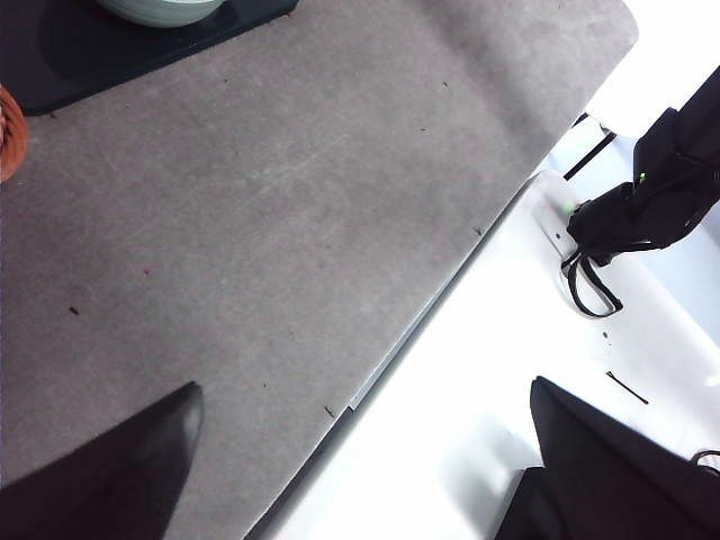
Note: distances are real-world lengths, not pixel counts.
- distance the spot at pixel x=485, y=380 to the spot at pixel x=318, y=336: 145 mm
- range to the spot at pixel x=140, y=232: 308 mm
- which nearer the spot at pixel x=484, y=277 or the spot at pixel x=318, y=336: the spot at pixel x=318, y=336
